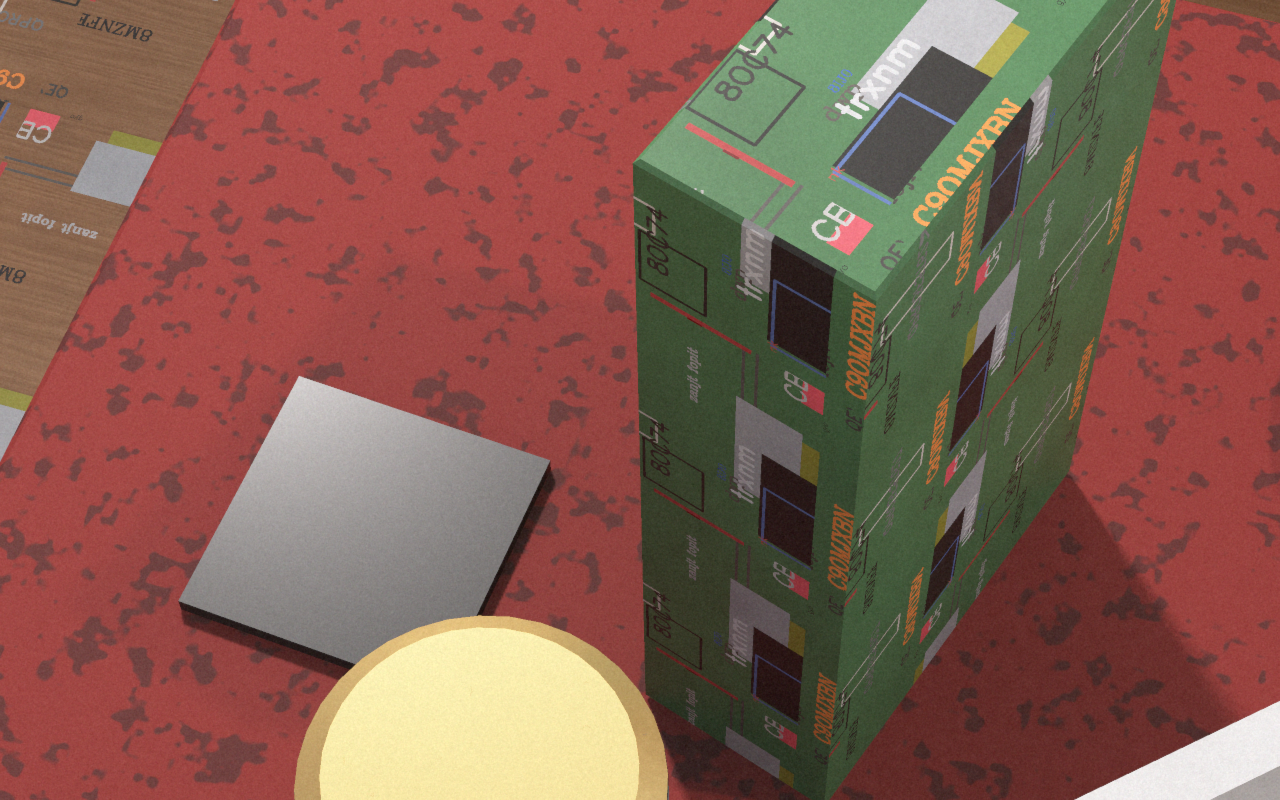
Would you say the tile near [362, 527] sits under 100 cm away from the camera?
Answer:
Yes.
Would you say the surface at [157, 178] sits under 120 cm away from the camera?
Answer:
Yes.
Would you say the surface at [1241, 80] sits under 140 cm away from the camera?
Answer:
Yes.
